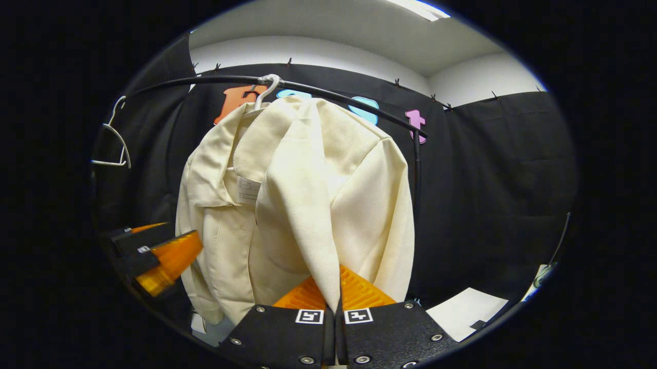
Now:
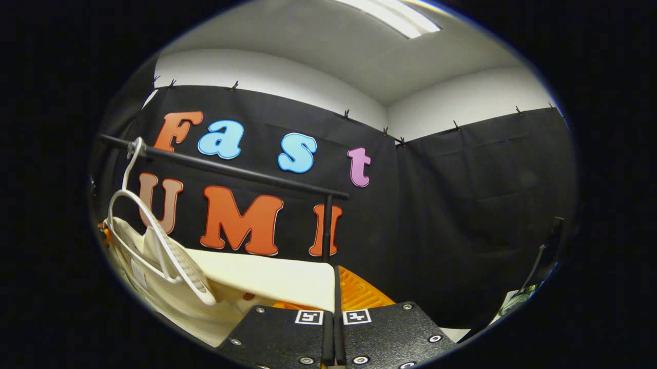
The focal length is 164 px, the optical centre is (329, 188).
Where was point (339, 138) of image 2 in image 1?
[395, 101]
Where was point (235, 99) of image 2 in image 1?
[293, 72]
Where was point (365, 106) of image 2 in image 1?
[410, 77]
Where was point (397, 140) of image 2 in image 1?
[445, 106]
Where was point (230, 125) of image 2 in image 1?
[296, 92]
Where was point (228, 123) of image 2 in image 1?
[293, 91]
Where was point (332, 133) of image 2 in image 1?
[389, 97]
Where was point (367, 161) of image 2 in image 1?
[422, 121]
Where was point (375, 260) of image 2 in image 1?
[433, 213]
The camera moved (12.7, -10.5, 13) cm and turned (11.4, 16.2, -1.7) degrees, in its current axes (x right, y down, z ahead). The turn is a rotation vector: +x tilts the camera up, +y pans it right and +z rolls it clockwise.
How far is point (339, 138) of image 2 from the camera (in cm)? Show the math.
Same point in image 1: (395, 101)
Lens distortion: too large to triangulate
Depth by eye ≈ 101.6 cm
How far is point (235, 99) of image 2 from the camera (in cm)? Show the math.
Same point in image 1: (293, 72)
Lens distortion: too large to triangulate
Depth by eye ≈ 72.0 cm
